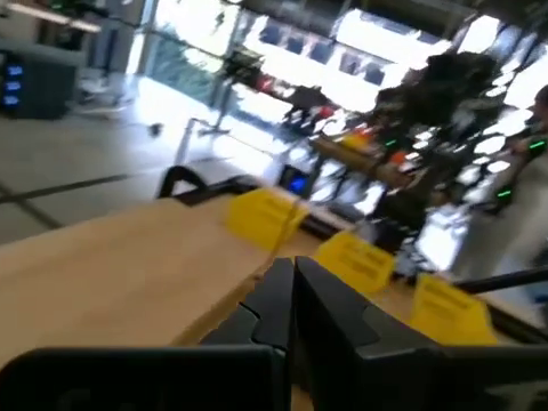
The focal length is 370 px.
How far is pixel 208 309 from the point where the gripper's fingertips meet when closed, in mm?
304

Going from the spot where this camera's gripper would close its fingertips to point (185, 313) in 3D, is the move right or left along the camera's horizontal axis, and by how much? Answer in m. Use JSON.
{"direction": "left", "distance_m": 0.095}

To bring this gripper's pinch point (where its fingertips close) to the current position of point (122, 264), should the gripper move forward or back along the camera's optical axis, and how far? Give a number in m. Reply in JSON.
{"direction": "forward", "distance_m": 0.289}

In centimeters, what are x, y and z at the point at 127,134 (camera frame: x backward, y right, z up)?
(-350.0, -141.6, 68.6)

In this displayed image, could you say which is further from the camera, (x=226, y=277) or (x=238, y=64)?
(x=238, y=64)

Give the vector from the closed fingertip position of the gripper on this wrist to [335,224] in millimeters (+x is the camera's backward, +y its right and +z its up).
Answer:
(-779, 139, -25)

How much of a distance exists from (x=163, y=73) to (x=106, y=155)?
1.866 m

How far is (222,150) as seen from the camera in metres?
3.857

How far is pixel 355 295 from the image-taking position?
8.0cm

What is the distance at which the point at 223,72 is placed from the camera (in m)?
4.117

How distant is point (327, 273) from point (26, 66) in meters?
3.662

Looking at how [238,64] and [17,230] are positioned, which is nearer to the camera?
[17,230]

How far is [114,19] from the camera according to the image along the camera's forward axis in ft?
12.677

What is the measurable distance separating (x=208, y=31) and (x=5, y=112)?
2.205 meters

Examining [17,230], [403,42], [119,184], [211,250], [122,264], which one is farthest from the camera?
[403,42]

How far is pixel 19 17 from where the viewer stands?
3009 mm

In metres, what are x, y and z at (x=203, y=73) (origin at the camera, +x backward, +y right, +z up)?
(-4.199, -0.807, 1.505)

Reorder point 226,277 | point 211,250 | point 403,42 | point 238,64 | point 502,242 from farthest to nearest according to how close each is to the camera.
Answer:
point 238,64 > point 403,42 > point 502,242 > point 211,250 > point 226,277

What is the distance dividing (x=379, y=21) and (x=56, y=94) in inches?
121.91

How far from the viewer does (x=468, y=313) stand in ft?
2.168

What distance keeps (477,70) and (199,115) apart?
13.203ft

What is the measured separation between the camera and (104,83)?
13.155 ft

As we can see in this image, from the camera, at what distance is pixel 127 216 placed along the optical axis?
49.4cm

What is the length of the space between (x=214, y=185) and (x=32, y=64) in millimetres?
3060

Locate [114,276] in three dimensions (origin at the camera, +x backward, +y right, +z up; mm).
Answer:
(-375, -165, -74)

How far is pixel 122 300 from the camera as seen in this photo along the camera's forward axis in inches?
13.75
